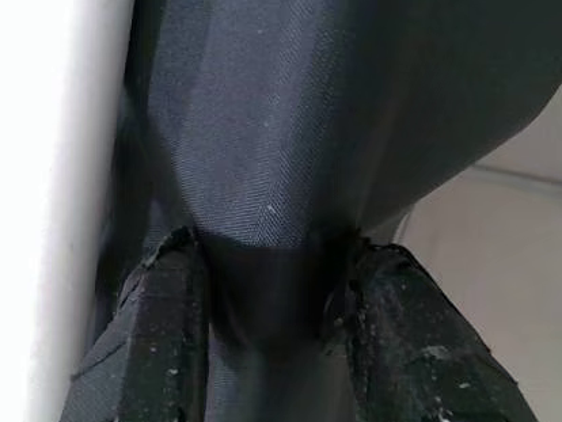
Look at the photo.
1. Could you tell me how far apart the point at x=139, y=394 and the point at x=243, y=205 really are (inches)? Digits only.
1.5
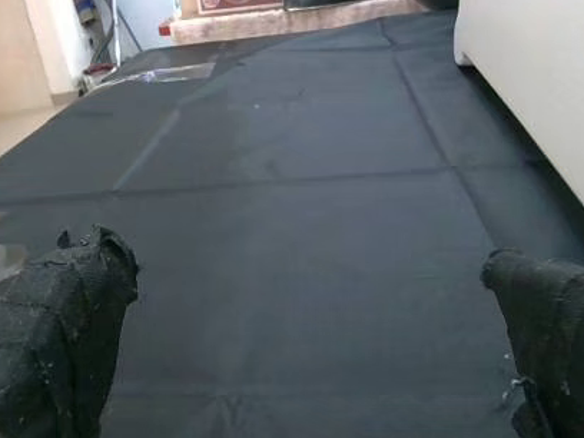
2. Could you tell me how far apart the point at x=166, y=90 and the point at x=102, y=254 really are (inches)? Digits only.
21.7
